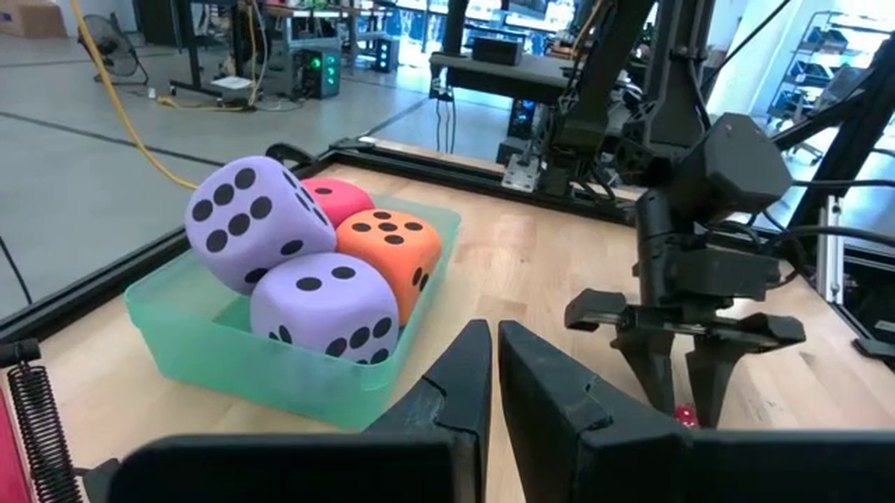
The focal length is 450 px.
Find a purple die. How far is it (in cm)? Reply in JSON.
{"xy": [256, 221], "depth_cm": 31.2}
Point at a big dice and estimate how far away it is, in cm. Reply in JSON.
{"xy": [386, 236], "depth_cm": 38.4}
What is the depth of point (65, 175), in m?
2.386
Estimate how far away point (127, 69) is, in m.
4.102
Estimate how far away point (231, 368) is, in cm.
30.2
